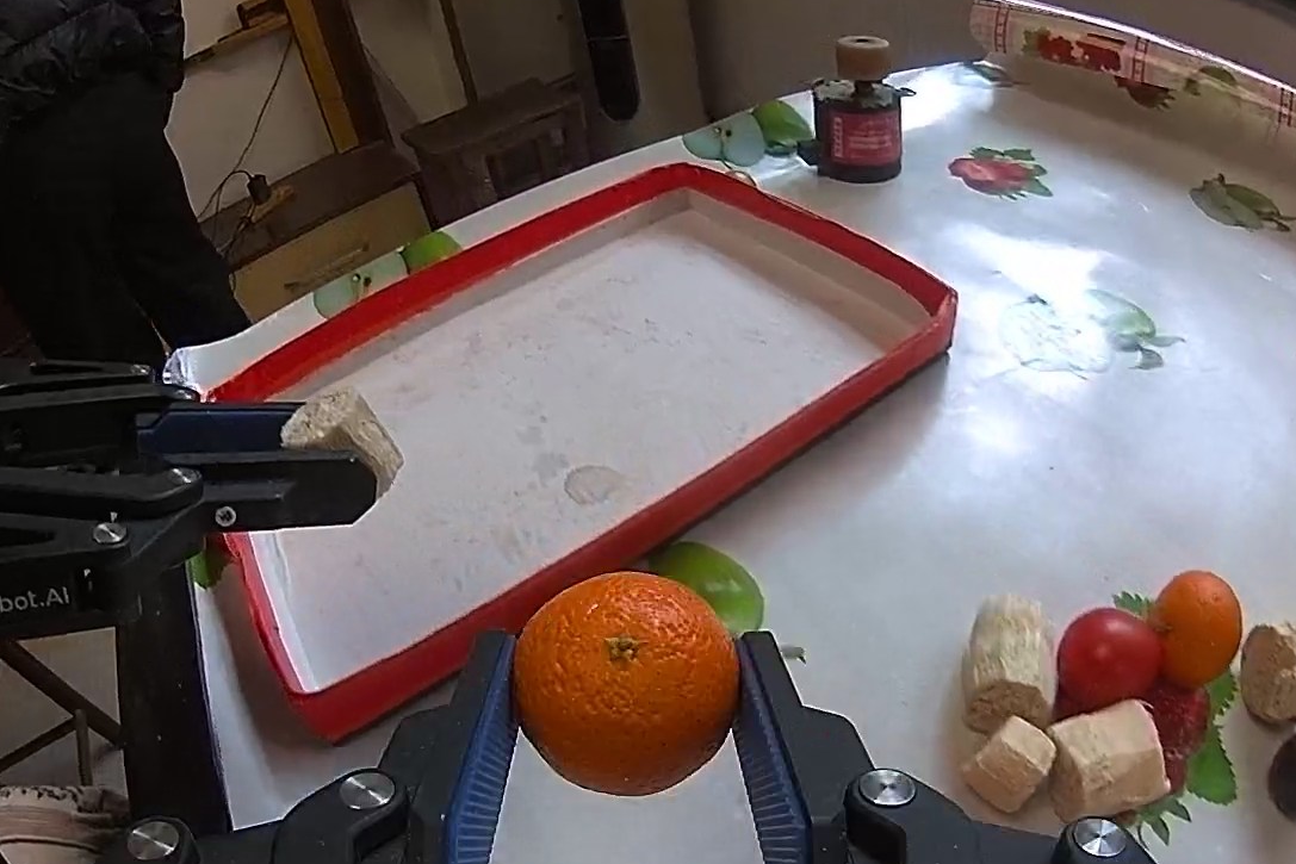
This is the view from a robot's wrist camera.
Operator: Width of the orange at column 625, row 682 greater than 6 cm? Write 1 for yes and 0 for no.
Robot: 0
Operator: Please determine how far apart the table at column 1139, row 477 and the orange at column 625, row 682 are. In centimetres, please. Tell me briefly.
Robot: My estimate is 24.4 cm.
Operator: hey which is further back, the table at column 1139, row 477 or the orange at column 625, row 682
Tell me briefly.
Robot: That would be the table.
